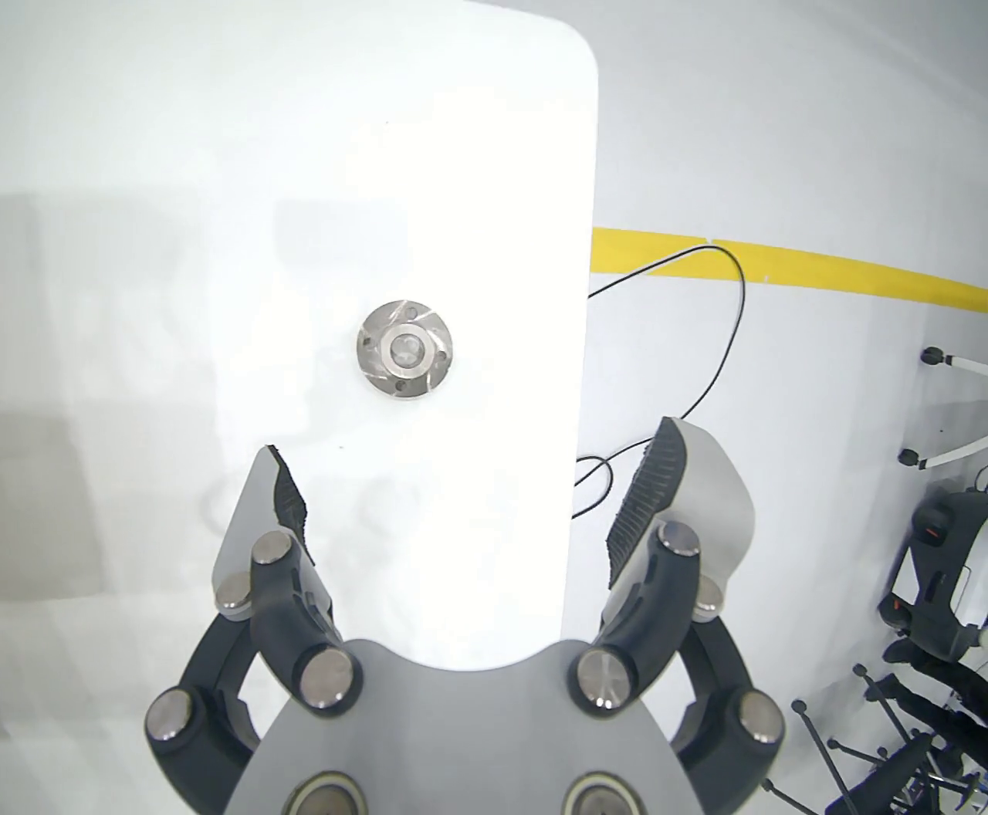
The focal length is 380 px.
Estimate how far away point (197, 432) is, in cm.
20.8
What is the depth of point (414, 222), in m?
0.210
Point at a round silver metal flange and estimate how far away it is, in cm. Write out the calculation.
Location: (403, 340)
Edge pixels: (369, 314), (438, 383)
Apparent span = sqrt((438 - 369)^2 + (383 - 314)^2) = 98 px
Actual span: about 5.6 cm
Distance from the camera = focal length * actual span / apparent span = 380 * 5.6 / 98 = 21.7 cm
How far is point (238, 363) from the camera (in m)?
0.205
